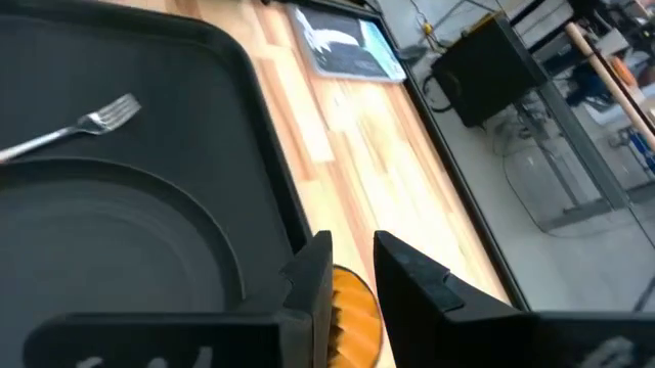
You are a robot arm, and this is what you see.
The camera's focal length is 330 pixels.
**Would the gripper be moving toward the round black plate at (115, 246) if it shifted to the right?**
no

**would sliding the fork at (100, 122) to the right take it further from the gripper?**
no

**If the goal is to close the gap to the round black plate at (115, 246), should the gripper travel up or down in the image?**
down

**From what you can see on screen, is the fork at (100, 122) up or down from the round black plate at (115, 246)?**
up

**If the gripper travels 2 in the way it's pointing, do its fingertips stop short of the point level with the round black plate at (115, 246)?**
yes

